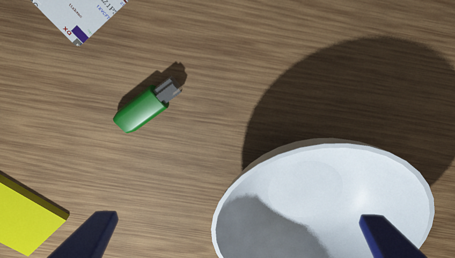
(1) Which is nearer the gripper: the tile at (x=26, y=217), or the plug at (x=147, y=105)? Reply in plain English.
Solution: In the comparison of the tile at (x=26, y=217) and the plug at (x=147, y=105), the gripper's nearest is the plug.
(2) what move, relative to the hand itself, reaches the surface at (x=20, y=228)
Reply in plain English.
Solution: Using the gripper's own axes, the move from the fingertips to the surface at (x=20, y=228) is 7.7 inches to the left, 5.3 inches down and 4.2 inches forward.
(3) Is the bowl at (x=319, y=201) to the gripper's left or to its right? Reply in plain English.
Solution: In the photo, the bowl at (x=319, y=201) is found to the right of the gripper.
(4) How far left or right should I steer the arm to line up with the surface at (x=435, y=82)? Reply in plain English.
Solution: Centering the tool tip on the surface at (x=435, y=82) calls for a sideways translation of 5.2 inches to the right.
